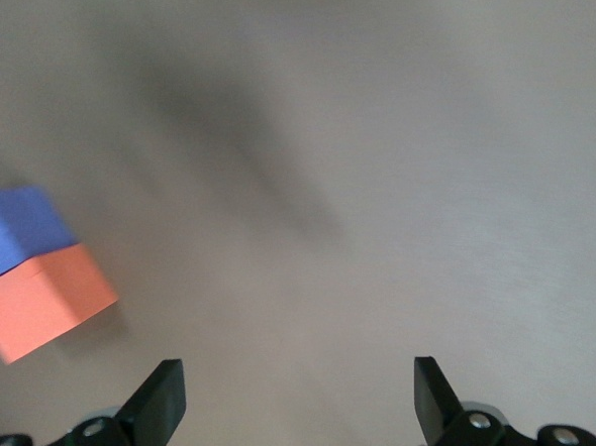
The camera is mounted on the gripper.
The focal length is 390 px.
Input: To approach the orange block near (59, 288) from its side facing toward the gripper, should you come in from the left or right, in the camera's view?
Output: right
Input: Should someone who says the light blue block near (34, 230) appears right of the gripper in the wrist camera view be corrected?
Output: yes
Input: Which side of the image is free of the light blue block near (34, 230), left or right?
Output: right
